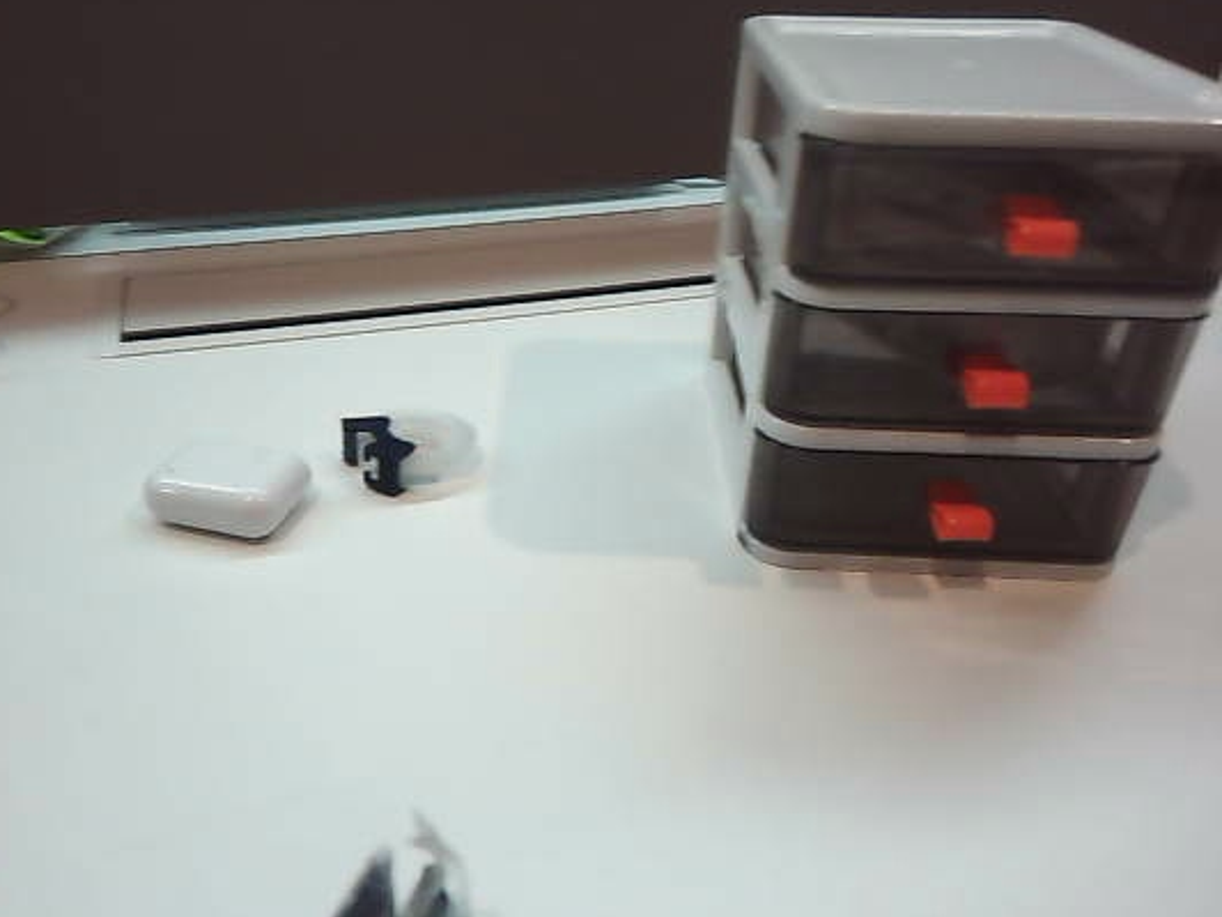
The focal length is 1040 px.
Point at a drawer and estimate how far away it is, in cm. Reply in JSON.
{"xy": [857, 504], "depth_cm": 35.8}
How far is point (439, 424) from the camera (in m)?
0.44
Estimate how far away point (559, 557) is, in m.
0.38
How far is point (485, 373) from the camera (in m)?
0.50
